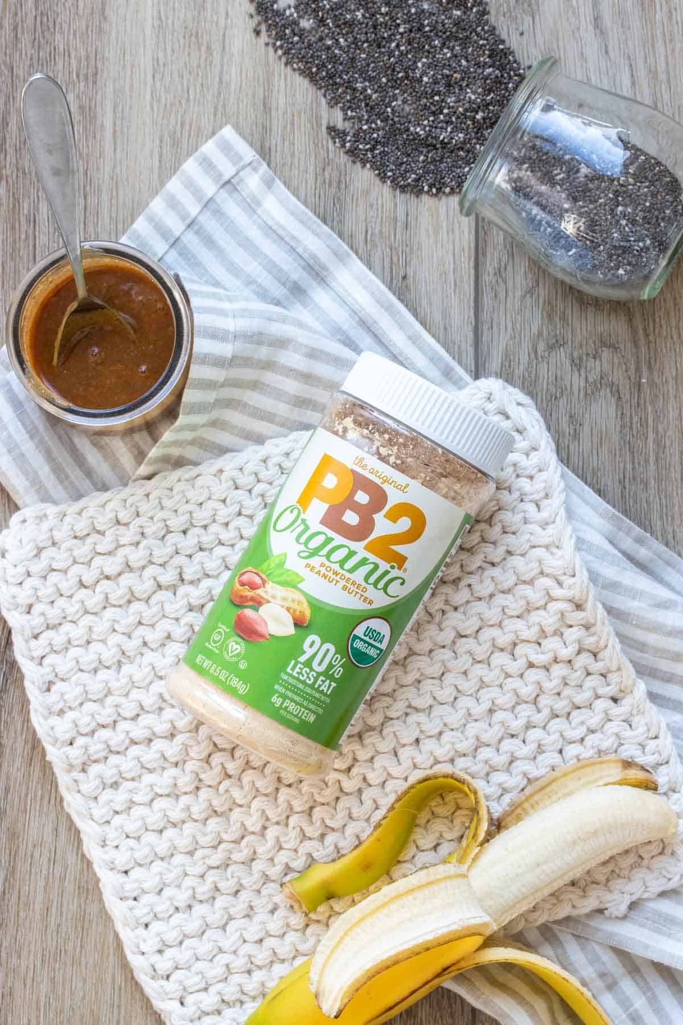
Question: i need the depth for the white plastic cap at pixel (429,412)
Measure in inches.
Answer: 20.9

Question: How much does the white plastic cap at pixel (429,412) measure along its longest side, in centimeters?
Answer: 6.7

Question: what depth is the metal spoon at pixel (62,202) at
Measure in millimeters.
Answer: 572

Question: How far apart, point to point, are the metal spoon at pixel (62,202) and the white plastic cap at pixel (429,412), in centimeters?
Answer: 17.4

